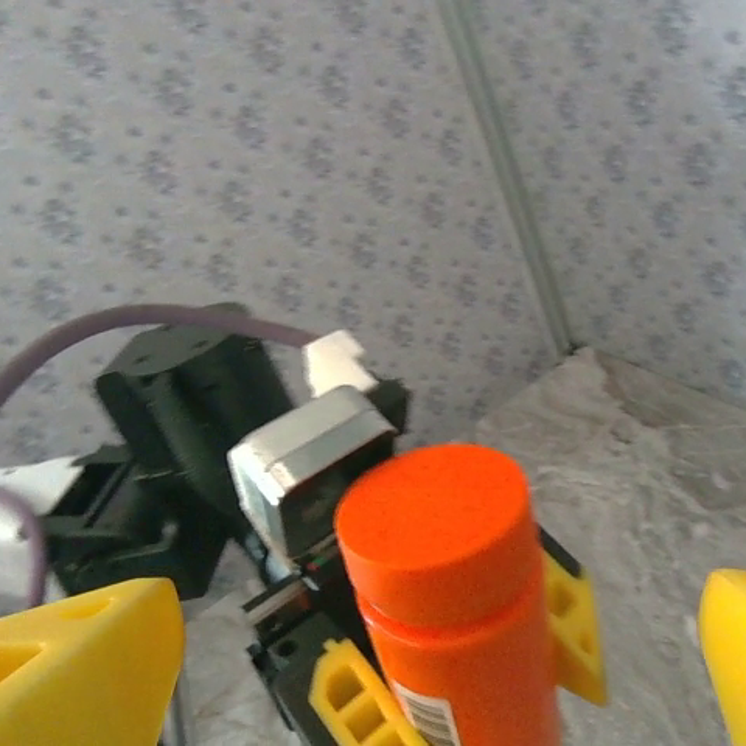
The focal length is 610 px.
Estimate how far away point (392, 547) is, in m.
0.14
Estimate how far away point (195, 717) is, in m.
0.66
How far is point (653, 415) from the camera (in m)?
0.77
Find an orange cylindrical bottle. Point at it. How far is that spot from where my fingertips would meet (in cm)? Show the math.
Where the fingertips would meet: at (441, 603), depth ≈ 9.3 cm
Orange cylindrical bottle: at (437, 532), depth ≈ 13.7 cm
Ahead = object depth - fingertip depth = 13.7 - 9.3 = 4.4 cm
Right of the fingertips ≈ 0.0 cm
Down from the fingertips ≈ 0.0 cm
Straight-line distance = sqrt(ahead^2 + right^2 + down^2) = sqrt(4.4^2 + 0.0^2 + 0.0^2) = 4.4 cm
